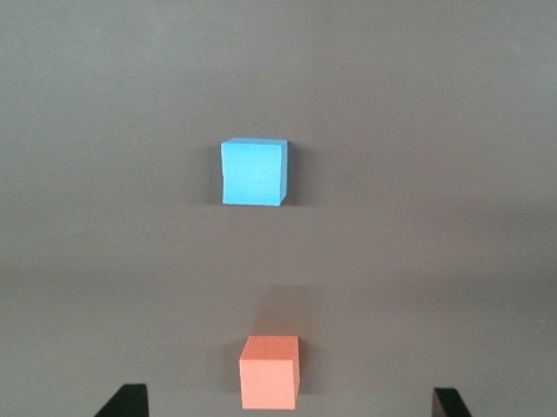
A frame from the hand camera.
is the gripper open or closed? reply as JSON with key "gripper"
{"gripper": "open"}

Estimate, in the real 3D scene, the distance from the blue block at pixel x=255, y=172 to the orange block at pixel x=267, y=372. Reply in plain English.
Measured point to point, the blue block at pixel x=255, y=172 and the orange block at pixel x=267, y=372 are 0.223 m apart.

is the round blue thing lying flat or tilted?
It's not round, it's a cube, sitting flat.

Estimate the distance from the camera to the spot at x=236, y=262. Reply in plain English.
In this image, the depth of the spot at x=236, y=262 is roughly 0.570 m.

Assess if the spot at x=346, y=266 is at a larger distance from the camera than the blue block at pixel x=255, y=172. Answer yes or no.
Yes

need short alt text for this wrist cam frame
Two colored blocks, one blue and one orange, on a plain gray surface with dark gripper tips at the bottom edge.

